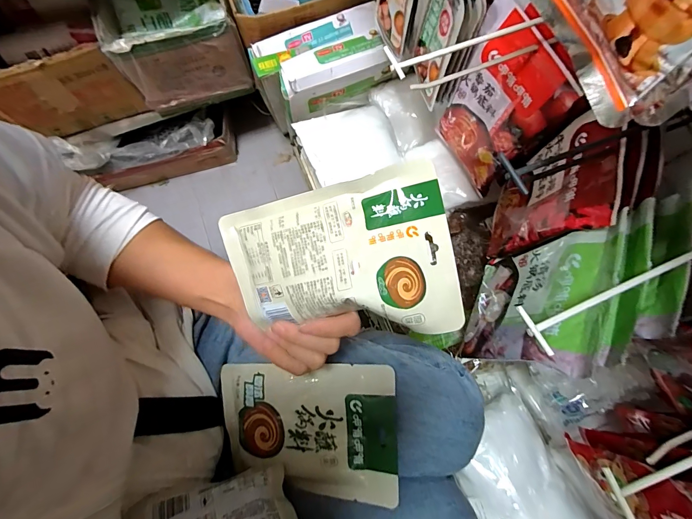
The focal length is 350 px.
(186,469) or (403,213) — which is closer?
(403,213)

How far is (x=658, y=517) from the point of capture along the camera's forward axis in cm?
33.6

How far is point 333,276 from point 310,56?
1.699 feet

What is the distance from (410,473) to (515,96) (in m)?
0.440

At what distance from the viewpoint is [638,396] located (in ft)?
1.568

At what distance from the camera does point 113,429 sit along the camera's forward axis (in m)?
0.265

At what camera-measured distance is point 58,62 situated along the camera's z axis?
60.5 cm

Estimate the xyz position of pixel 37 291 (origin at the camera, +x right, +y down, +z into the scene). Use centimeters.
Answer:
(-19.6, 2.0, 22.4)

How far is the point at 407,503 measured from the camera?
33.0cm

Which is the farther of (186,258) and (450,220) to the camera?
(450,220)

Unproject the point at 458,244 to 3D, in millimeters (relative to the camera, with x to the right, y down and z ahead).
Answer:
(198, -26, 604)

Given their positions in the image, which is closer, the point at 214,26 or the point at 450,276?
the point at 450,276

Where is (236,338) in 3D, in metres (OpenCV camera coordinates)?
(-0.115, 0.084, 0.371)

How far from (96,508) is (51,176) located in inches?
9.73

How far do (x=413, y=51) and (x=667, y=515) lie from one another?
0.632 m

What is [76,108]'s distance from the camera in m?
0.694

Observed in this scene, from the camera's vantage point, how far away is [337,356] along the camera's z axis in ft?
1.183

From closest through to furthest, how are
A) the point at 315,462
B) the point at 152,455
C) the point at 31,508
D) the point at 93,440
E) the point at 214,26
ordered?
1. the point at 31,508
2. the point at 93,440
3. the point at 152,455
4. the point at 315,462
5. the point at 214,26

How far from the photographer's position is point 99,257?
0.316 metres

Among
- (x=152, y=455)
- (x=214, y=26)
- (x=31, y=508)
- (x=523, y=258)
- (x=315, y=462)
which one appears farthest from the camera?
(x=214, y=26)

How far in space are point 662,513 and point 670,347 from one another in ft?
0.528

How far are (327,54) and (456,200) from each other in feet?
1.125

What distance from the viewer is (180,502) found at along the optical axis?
0.970 ft
